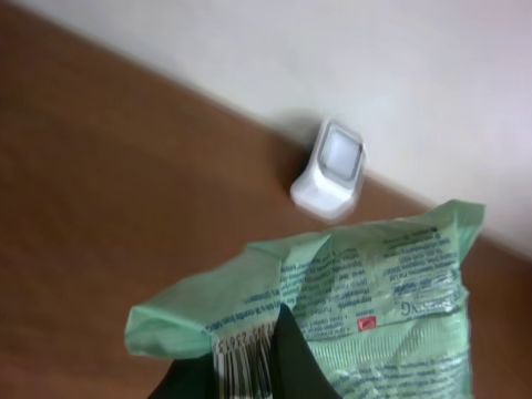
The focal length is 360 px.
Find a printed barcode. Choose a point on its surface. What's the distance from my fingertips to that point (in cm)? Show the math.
Where the fingertips would meet: pixel (245, 328), depth ≈ 9.5 cm
Printed barcode: pixel (243, 364), depth ≈ 6.7 cm
Forward = object depth − fingertip depth = 6.7 − 9.5 = -2.8 cm
Right of the fingertips ≈ 0.0 cm
Down from the fingertips ≈ -0.3 cm
Total distance = √(forward² + right² + down²) = √((-2.8)² + 0.0² + (-0.3)²) = 2.8 cm
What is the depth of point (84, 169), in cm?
42.7
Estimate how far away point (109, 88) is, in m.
0.495
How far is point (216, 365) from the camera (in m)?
0.067
